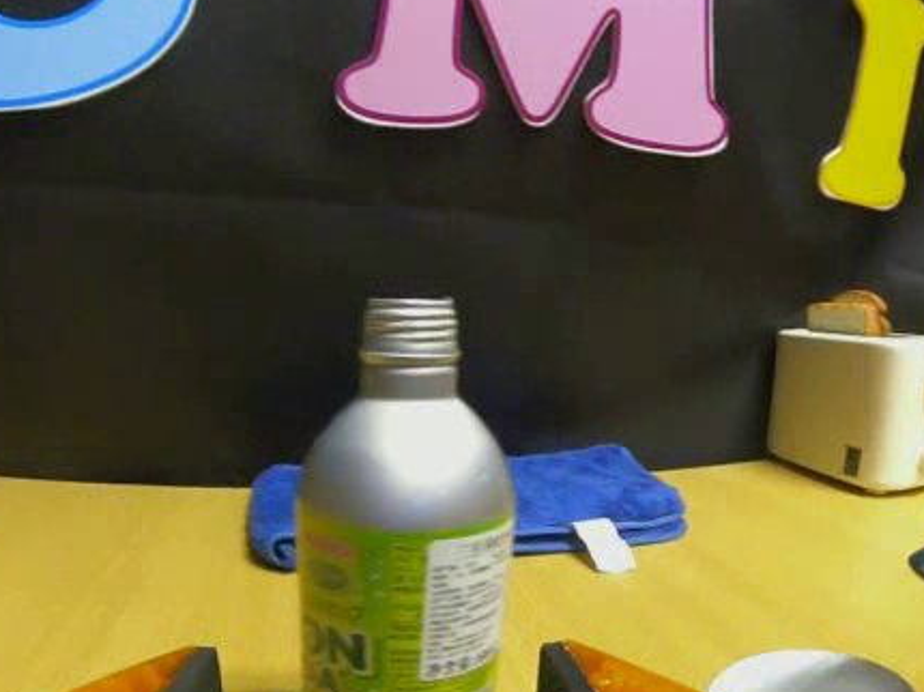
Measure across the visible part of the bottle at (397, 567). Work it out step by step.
Physical size ≈ 6.1 cm
Edges: (295, 567), (510, 567)
Size in the image = 510 - 295 = 215 px
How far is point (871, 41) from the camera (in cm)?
53.4
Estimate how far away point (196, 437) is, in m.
0.541
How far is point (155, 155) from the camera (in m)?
0.468
